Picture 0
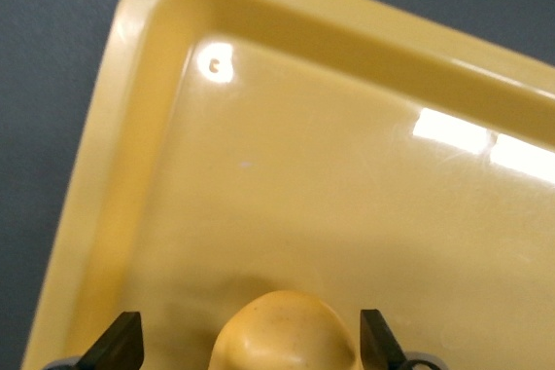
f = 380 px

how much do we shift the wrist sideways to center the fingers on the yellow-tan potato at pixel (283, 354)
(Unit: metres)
Best guess: 0.013 meters to the right.
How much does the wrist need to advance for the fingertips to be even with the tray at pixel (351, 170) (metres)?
The tray at pixel (351, 170): 0.028 meters.
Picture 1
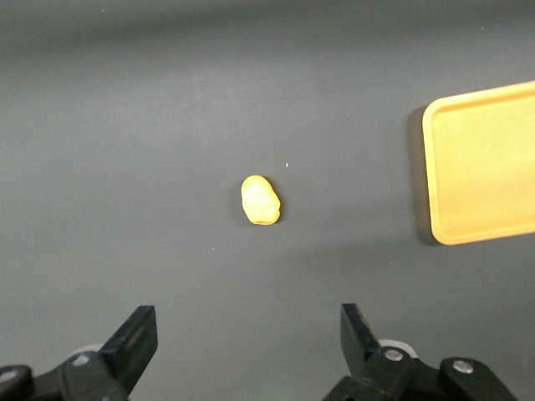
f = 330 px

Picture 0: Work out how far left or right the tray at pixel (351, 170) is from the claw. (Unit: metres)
0.047 meters to the right, roughly.
